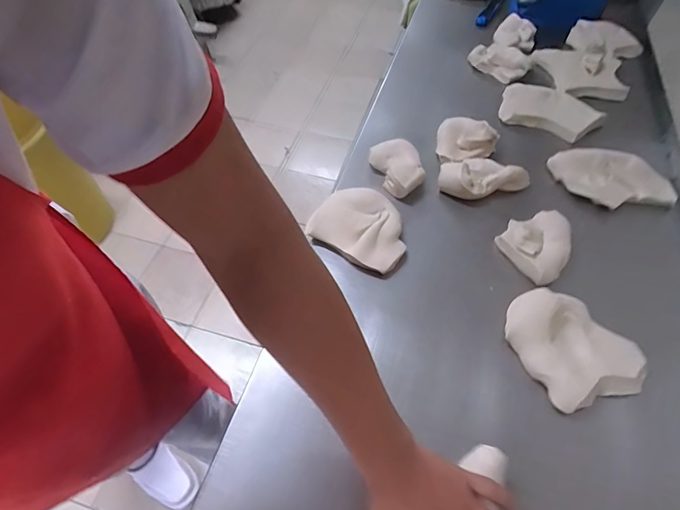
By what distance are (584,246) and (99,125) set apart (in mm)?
758

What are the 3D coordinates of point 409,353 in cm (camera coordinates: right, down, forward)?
(10.3, 14.6, 58.9)

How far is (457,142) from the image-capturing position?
0.772 m

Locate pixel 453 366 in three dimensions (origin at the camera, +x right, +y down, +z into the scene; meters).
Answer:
(0.162, 0.159, 0.568)

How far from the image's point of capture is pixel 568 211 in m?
0.732

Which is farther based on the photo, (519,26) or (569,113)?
(519,26)

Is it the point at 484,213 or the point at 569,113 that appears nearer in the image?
the point at 484,213

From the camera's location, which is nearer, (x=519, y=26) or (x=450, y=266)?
(x=450, y=266)

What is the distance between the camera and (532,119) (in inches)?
32.97

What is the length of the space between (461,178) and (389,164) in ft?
0.442

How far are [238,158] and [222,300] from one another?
1.192 m

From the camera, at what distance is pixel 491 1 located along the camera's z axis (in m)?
1.260

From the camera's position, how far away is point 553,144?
2.565 ft

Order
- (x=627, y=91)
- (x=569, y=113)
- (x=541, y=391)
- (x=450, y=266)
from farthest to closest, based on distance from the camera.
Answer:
1. (x=627, y=91)
2. (x=569, y=113)
3. (x=450, y=266)
4. (x=541, y=391)

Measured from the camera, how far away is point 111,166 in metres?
0.222

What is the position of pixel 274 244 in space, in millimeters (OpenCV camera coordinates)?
(-51, -8, 309)

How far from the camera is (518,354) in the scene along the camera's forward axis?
0.546 metres

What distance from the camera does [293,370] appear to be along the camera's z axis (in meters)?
0.361

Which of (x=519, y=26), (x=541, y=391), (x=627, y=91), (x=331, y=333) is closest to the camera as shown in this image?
(x=331, y=333)

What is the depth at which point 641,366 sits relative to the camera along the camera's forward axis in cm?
51.7

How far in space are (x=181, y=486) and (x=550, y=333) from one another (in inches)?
42.89

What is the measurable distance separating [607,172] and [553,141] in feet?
0.421
